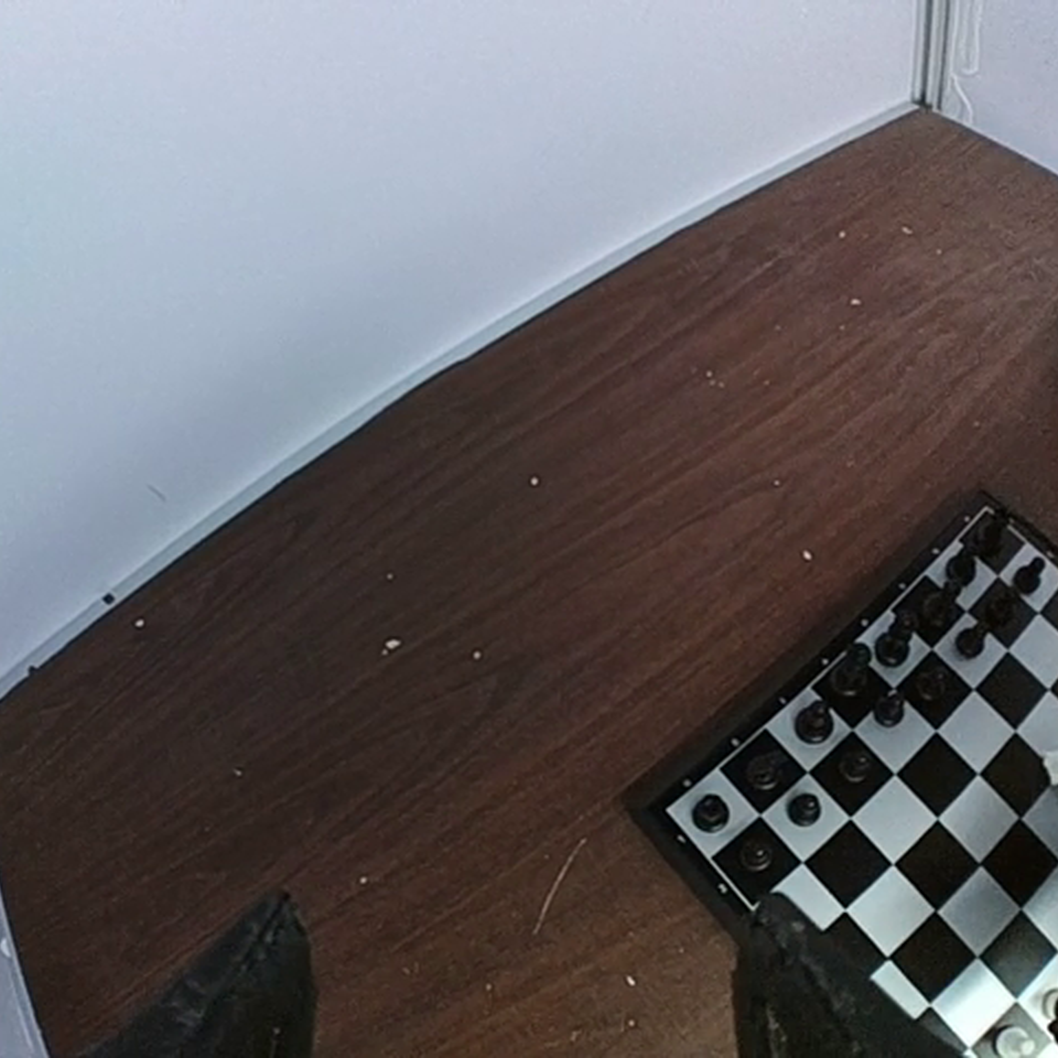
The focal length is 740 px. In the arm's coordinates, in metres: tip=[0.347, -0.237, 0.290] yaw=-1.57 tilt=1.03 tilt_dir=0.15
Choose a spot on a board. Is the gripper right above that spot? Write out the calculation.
Board: at (959, 871)
Spot straight below the gripper: (658, 966)
Error right in the picture: about 0.149 m
Error up in the picture: about 0.025 m
Picture right, in the arm's axes = (cos(yaw), sin(yaw)) = (cos(-1.57), sin(-1.57)) = (0.001, -1.000)
Picture up, in the arm's axes = (-sin(yaw), cos(yaw)) = (1.000, 0.001)
Move = error right * picture right + error up * picture up = 0.149 * (0.001, -1.000) + 0.025 * (1.000, 0.001) = (0.025, -0.149) m
New position = tip + move = (0.347, -0.237) + (0.025, -0.149) = (0.372, -0.386) m
Distance to move = sqrt(0.025^2 + (-0.149)^2) = 0.151 m
Lined up (within 0.02 m)? 0.151 >= 0.02, so no
